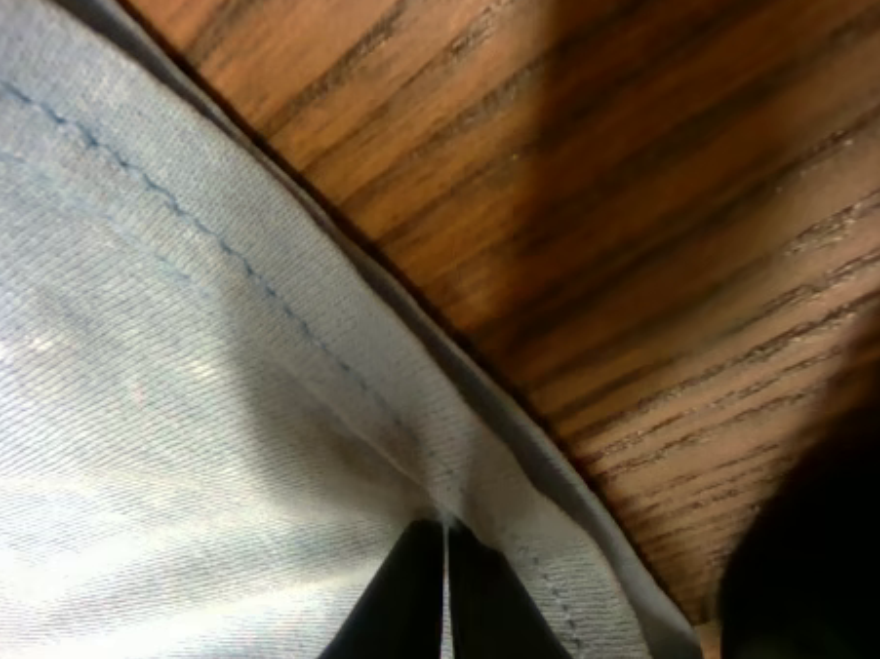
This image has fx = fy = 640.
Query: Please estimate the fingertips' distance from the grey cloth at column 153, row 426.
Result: about 4.6cm
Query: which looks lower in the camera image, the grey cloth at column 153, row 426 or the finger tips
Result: the finger tips
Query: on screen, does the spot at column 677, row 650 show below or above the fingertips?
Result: below
